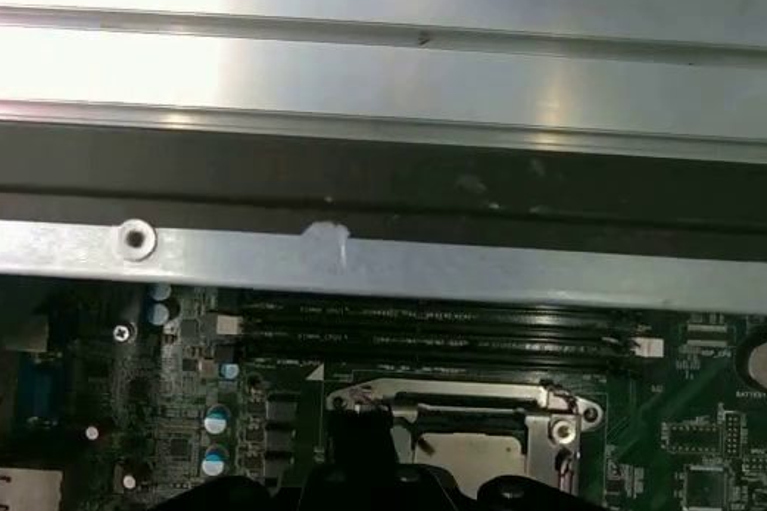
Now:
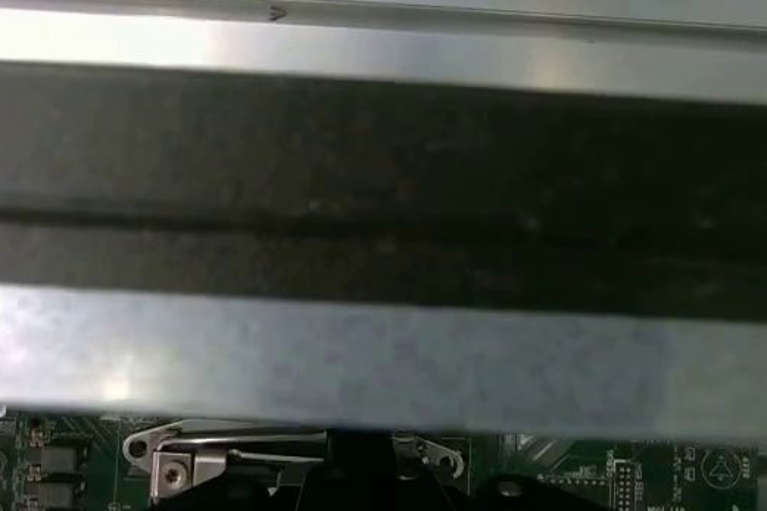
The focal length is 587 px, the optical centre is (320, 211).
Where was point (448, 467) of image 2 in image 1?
[587, 417]
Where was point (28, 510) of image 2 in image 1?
[250, 453]
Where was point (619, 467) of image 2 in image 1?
[727, 417]
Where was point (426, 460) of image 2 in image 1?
[575, 410]
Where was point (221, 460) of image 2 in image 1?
[413, 412]
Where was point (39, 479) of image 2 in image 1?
[257, 428]
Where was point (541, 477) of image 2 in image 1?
[663, 424]
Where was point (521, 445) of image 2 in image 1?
[648, 398]
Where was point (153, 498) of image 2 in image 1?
hidden
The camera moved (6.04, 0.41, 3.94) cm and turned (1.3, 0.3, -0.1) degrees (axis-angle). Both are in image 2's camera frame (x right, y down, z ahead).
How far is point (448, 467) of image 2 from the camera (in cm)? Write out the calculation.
In image 1: (587, 417)
Lens distortion: small
Corrected for the turn = (587, 417) rotated by (-1.3, -0.3, 0.1) degrees = (585, 432)
Disparity in x = 585 - 448 = 137 px
Pixels from centre = 585 - 320 = 265 px
Depth = (focal length · move right - pixels from centre · move ahead) / disparity = (587 · 6.04 - 265 · 3.94) / 137 = (3545.48 - 1044.1) / 137 = 2501.38 / 137 = 18.3 cm
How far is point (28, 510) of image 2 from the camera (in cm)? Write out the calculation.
In image 1: (250, 453)
Lens distortion: small
Corrected for the turn = (250, 453) rotated by (-1.3, -0.3, 0.1) degrees = (246, 469)
Disparity in x = 246 - 28 = 218 px
Pixels from centre = 246 - 320 = -74 px
Depth = (focal length · move right - pixels from centre · move ahead) / disparity = (587 · 6.04 - (-74) · 3.94) / 218 = (3545.48 - (-291.56)) / 218 = 3837.04 / 218 = 17.6 cm
